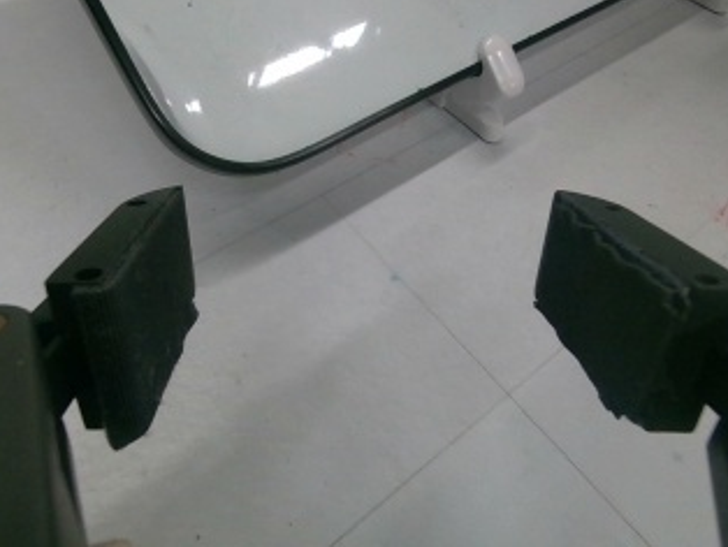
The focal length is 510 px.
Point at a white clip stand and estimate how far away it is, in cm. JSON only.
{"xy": [471, 100], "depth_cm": 19.3}
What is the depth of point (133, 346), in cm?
7.6
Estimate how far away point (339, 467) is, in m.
0.132
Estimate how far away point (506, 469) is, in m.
0.134
